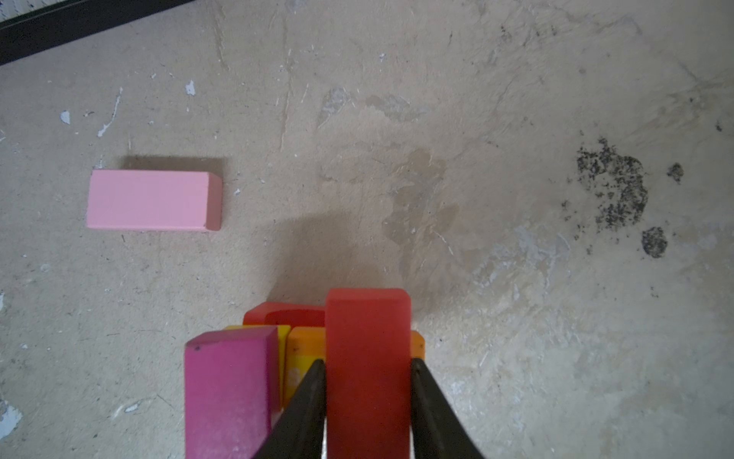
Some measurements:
[request] In a depth visualization where nearer surfaces are drawn brighter, which would appear brighter, the pink block at (136, 199) or the red bar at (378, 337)?
[reply] the red bar
[request] After img = np.fliplr(img), which side of the pink block at (136, 199) is the red bar on, left or right?
[reply] left
[request] After a 90-degree clockwise rotation of the image, is the pink block at (136, 199) positioned below or above the red bar?
[reply] above
[request] In a camera coordinate system whose z axis points into the scene, would the pink block at (136, 199) sit at a higher z than the red bar?
[reply] yes
